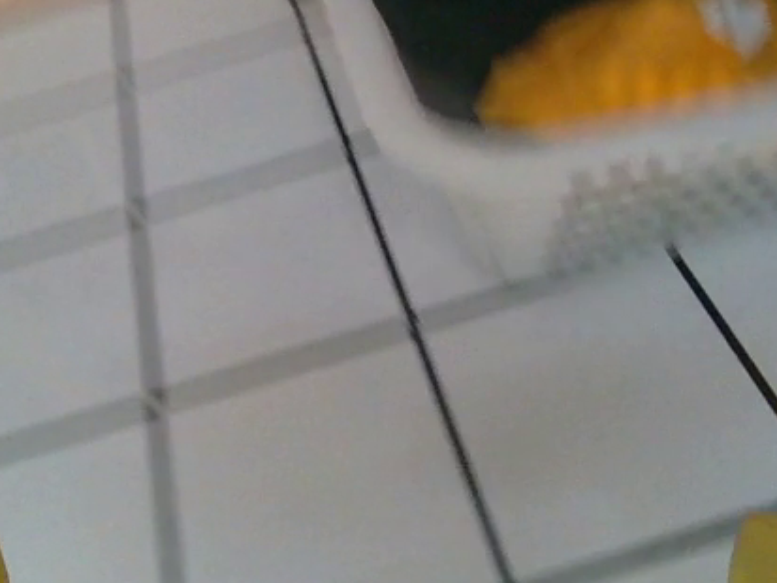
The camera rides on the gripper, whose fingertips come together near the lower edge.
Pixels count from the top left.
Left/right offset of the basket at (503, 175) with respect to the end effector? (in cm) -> 3.3cm right
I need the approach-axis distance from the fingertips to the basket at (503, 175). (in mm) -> Approximately 96mm
